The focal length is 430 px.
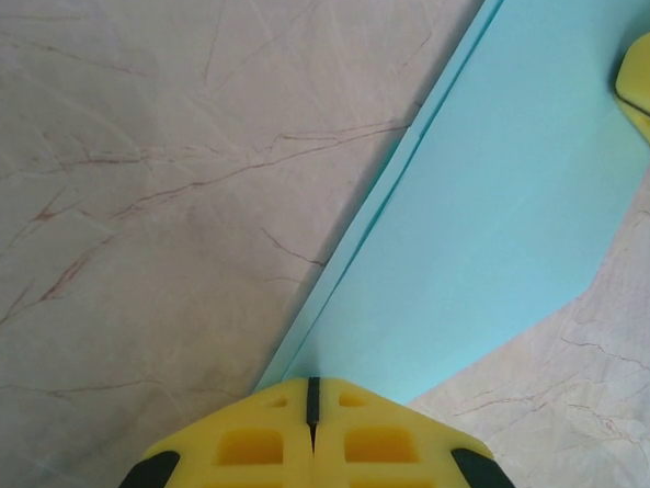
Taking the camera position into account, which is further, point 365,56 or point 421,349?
point 421,349

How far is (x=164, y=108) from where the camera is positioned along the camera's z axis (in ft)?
0.213

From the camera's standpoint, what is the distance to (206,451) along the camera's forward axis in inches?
2.45

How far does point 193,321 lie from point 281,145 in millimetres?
35

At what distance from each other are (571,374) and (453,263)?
0.086 metres

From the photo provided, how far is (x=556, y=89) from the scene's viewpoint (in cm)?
11.1

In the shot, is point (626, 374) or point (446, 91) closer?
point (446, 91)

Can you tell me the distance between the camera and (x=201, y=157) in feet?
0.229

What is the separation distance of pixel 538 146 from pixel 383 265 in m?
0.055

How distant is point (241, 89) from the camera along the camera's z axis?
0.070m

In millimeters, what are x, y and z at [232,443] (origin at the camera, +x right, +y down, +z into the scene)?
(-15, 32, 69)

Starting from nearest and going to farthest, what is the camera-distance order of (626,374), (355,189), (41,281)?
(41,281), (355,189), (626,374)

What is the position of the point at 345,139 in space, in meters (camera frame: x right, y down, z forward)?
(0.004, -0.020, 0.083)

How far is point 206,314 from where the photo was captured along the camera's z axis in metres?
0.077

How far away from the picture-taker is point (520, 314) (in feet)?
0.424

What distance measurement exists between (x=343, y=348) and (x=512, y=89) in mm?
72

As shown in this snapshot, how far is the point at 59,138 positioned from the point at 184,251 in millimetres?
25

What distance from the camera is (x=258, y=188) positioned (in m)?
0.076

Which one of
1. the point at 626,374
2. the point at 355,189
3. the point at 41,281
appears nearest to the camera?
the point at 41,281

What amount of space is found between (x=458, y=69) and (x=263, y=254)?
5.8cm

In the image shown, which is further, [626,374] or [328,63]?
[626,374]

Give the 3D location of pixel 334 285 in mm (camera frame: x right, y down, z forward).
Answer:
(2, 9, 91)

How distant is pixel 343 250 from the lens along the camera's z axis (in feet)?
0.294
